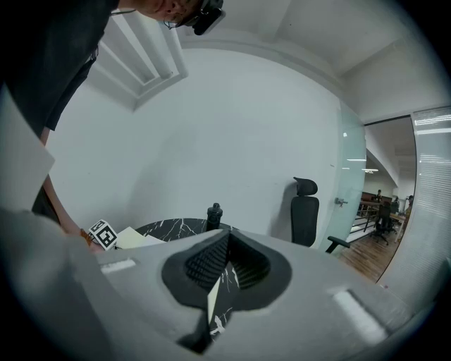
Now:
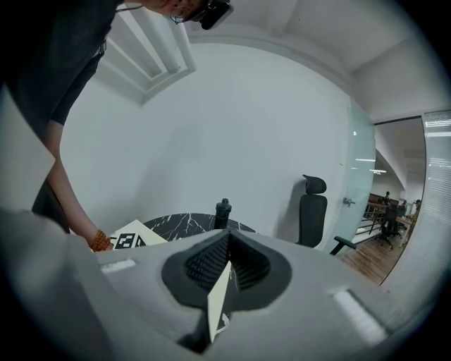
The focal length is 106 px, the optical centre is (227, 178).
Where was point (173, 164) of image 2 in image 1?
[164, 169]
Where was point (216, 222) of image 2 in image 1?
[208, 226]
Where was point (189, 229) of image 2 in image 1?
[181, 234]
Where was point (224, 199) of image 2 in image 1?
[215, 204]
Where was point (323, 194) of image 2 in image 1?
[315, 195]
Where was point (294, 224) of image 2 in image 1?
[287, 226]
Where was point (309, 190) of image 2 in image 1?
[300, 192]
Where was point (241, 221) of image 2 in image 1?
[233, 224]
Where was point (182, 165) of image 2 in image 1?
[174, 170]
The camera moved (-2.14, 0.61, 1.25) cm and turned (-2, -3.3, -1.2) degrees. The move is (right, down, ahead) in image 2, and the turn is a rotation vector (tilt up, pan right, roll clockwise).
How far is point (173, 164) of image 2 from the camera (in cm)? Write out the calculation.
In image 1: (164, 169)
Lens distortion: too large to triangulate
Estimated depth ≈ 92.8 cm
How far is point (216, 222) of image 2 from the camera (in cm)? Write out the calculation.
In image 1: (208, 226)
Lens distortion: small
Without the rotation = (208, 226) rotated by (2, 3.3, 1.2) degrees = (214, 221)
Disparity in x = 214 - 216 = -2 px, too small to triangulate
Estimated depth ≈ 58.8 cm
